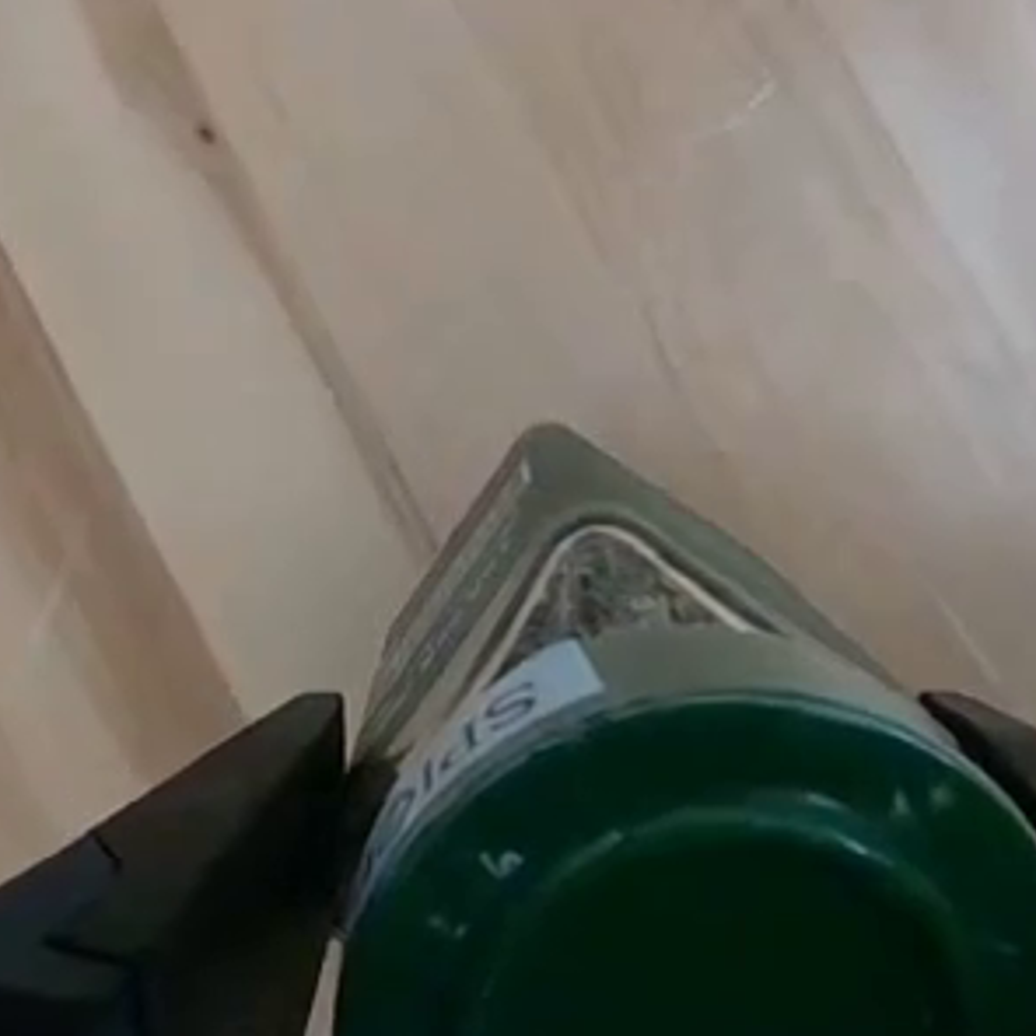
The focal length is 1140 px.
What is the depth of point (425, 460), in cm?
19.2
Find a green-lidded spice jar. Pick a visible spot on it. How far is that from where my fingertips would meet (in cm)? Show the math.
Where the fingertips would meet: at (639, 739), depth: about 10.9 cm
Green-lidded spice jar: at (712, 957), depth: about 6.6 cm
Ahead = object depth - fingertip depth = 6.6 - 10.9 = -4.3 cm
Right of the fingertips: about 0.0 cm
Down from the fingertips: about 0.5 cm
Straight-line distance = sqrt(ahead^2 + right^2 + down^2) = sqrt((-4.3)^2 + 0.0^2 + 0.5^2) = 4.3 cm
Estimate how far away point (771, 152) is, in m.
0.176
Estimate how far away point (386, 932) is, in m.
0.065
